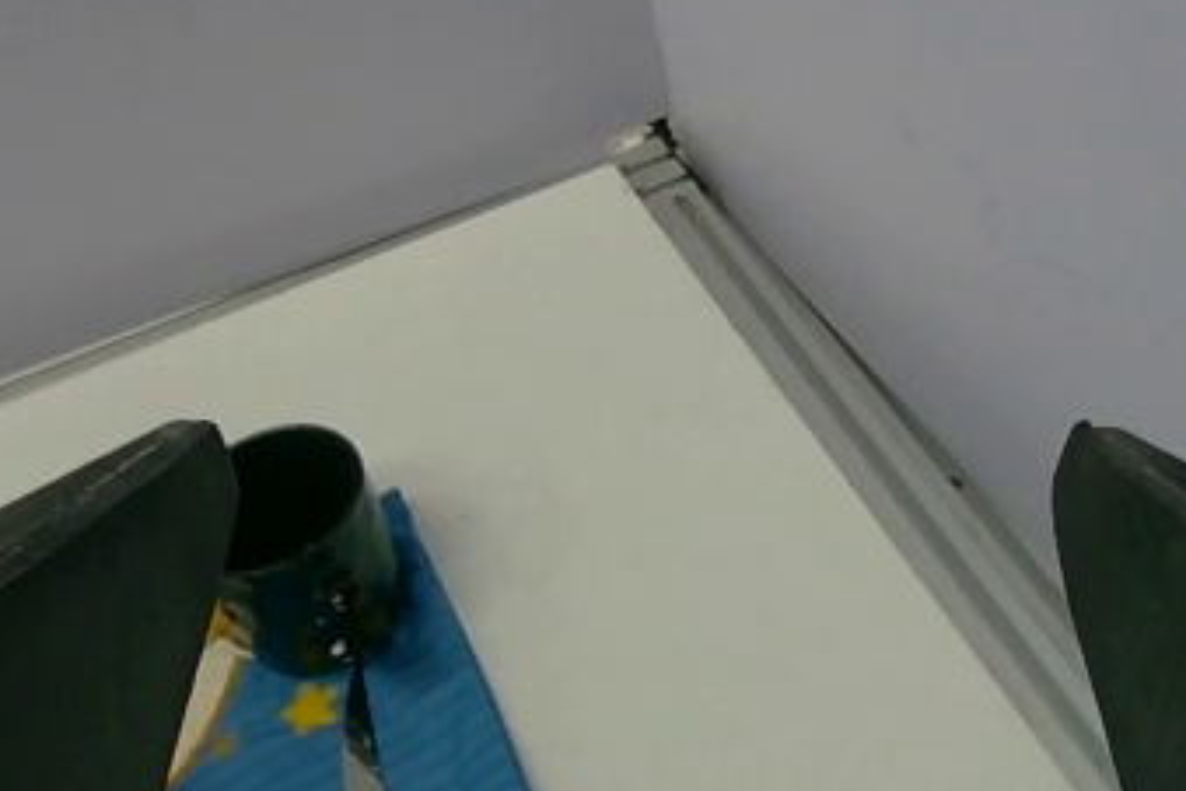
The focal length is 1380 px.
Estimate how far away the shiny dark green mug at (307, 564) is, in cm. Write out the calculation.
Real size ≈ 11.2 cm
Edges: (268, 431), (338, 666)
Size in the image = sqrt((338 - 268)^2 + (666 - 431)^2) = 245 px
Depth = focal length * real size / size in the image = 1380 * 11.2 / 245 = 63.1 cm
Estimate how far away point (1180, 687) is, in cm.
11.3
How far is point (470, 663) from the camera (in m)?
0.62
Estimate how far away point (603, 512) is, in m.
0.68
